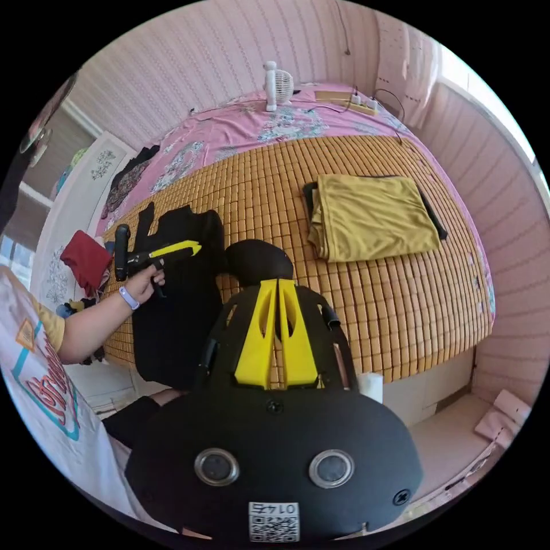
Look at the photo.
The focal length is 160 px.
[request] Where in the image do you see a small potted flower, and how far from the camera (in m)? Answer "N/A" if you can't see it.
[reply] N/A
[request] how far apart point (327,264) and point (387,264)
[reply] approx 0.127 metres
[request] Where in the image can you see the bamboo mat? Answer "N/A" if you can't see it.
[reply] (355,275)
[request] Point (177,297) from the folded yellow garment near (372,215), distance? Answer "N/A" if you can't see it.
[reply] Around 0.508 metres, point to point.
